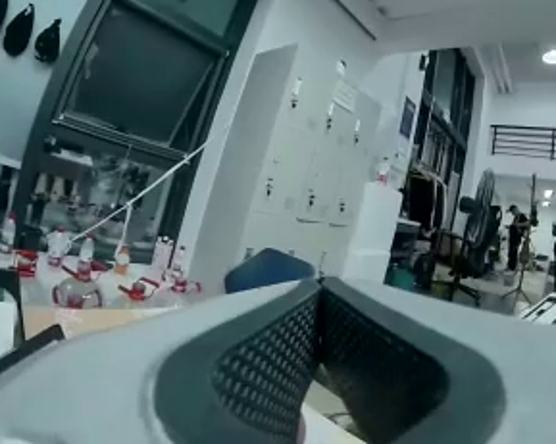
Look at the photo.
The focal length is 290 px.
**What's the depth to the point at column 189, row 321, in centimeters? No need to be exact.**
It's about 10 cm away.

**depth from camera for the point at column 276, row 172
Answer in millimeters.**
The depth is 1454 mm.

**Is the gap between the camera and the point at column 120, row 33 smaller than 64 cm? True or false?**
false

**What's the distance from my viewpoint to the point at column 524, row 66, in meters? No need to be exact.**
Approximately 4.60 m.

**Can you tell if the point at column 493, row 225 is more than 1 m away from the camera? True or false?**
true

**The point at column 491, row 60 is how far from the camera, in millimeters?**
Roughly 4658 mm from the viewpoint.

